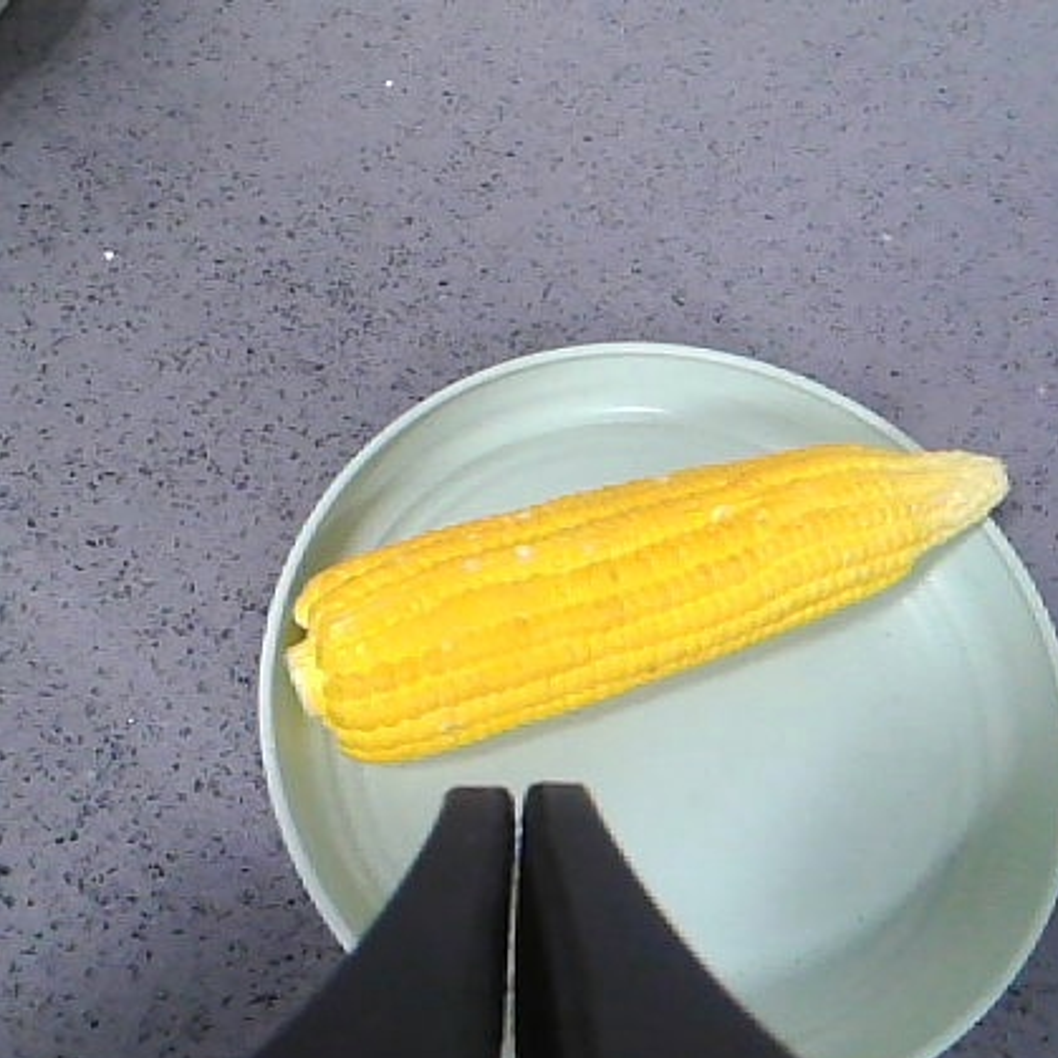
width (the corn): 5 cm
the corn overall length: 18 cm
distance from camera to the light green plate: 30 cm
